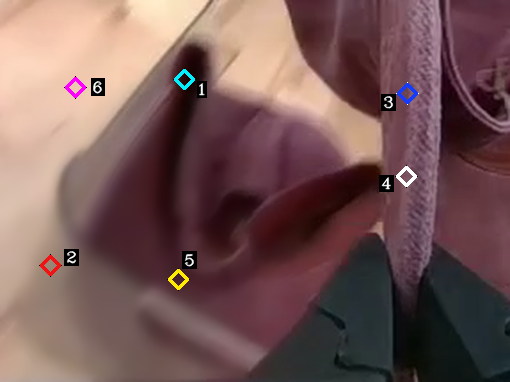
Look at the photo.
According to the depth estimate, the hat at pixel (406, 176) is 4 inches from the camera.
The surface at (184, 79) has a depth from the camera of 13 inches.
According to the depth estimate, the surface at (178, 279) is 12 inches from the camera.
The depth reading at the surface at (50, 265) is 11 inches.
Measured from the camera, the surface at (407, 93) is 4 inches away.
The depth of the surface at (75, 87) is 13 inches.
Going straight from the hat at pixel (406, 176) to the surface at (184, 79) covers 10 inches.
